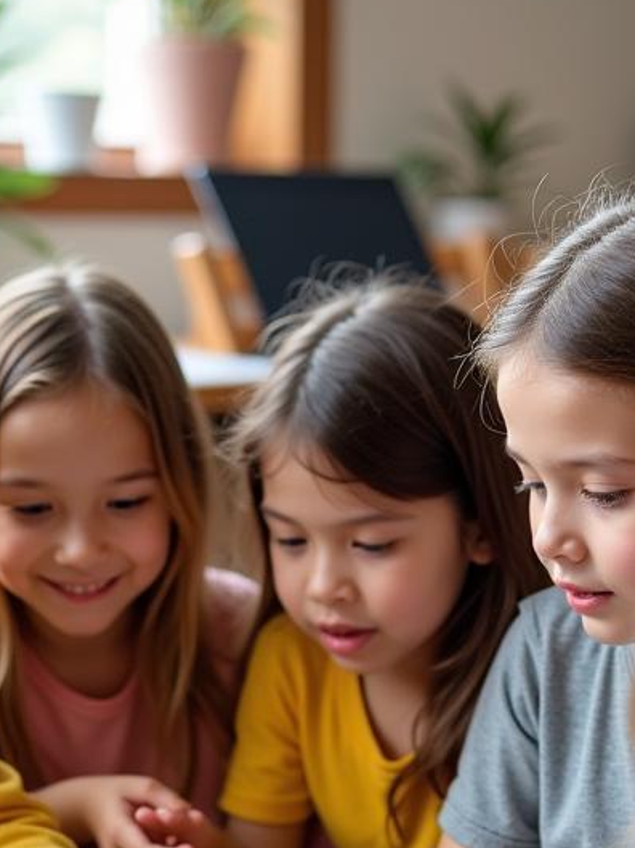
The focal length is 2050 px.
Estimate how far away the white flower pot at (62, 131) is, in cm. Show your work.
Edges: (60, 89), (60, 174)
Physical size ≈ 15.4 cm
Size in the image = 174 - 89 = 85 px
Depth = focal length * physical size / size in the image = 2050 * 15.4 / 85 = 371.4 cm
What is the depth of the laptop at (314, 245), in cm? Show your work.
Edges: (195, 178), (435, 279)
Physical size ≈ 41.7 cm
Size in the image = sqrt((435 - 195)^2 + (279 - 178)^2) = 260 px
Depth = focal length * physical size / size in the image = 2050 * 41.7 / 260 = 328.8 cm
